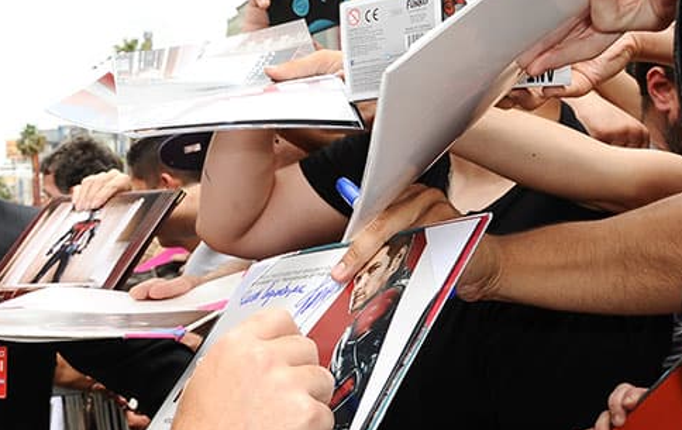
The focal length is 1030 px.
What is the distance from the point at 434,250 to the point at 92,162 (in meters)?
5.91

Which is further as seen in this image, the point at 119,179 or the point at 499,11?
the point at 119,179

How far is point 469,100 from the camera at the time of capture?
1478 mm

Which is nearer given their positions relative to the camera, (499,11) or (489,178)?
(499,11)

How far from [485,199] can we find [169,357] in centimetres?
109

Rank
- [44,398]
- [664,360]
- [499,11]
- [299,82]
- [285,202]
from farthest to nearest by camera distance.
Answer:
[44,398]
[285,202]
[664,360]
[299,82]
[499,11]

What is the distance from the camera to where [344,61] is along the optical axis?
1.62 metres

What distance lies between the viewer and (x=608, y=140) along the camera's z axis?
2726mm

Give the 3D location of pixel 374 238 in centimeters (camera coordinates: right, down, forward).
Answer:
(5, 4, 156)

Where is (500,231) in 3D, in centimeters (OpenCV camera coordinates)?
(33, 3, 218)

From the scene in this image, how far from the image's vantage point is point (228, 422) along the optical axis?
1299 millimetres

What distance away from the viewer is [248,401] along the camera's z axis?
130 cm

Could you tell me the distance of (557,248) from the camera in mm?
1918

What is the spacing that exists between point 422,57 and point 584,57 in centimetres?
65

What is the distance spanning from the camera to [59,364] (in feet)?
15.5

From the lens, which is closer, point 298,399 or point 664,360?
point 298,399

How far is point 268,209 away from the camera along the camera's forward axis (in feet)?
8.56

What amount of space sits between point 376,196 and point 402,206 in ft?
0.76

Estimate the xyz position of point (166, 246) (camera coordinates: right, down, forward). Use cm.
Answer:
(-88, 16, 515)

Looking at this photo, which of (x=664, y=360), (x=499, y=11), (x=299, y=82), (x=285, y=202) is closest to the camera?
(x=499, y=11)

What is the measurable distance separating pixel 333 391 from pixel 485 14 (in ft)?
1.69

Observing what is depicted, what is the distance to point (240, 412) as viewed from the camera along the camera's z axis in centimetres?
130

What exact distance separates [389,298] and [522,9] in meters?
0.41
